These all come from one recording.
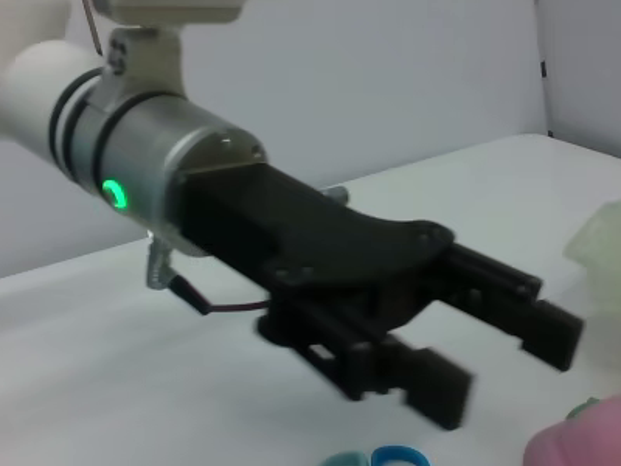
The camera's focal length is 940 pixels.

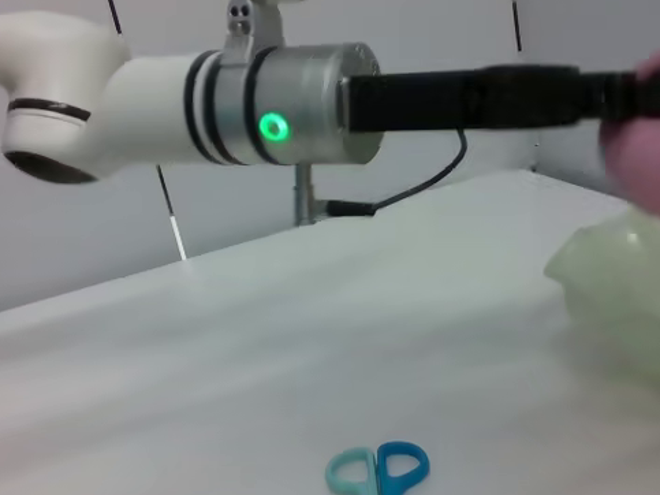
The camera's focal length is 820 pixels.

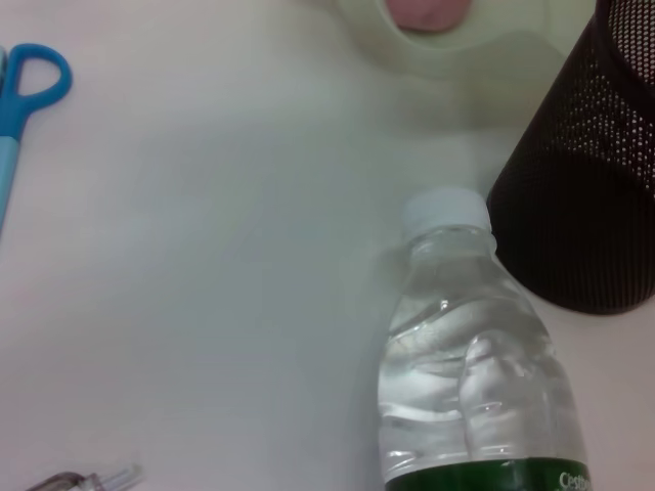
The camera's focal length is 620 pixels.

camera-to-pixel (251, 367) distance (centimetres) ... 22
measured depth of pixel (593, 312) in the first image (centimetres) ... 54
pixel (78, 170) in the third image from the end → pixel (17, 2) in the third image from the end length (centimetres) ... 12
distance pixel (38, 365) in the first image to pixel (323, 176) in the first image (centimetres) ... 36
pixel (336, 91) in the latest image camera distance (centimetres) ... 30
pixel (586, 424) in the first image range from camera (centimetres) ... 35
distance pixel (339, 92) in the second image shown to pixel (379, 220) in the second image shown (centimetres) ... 48
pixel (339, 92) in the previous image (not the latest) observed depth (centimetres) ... 37
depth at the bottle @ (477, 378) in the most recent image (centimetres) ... 17
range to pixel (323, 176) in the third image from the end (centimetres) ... 90
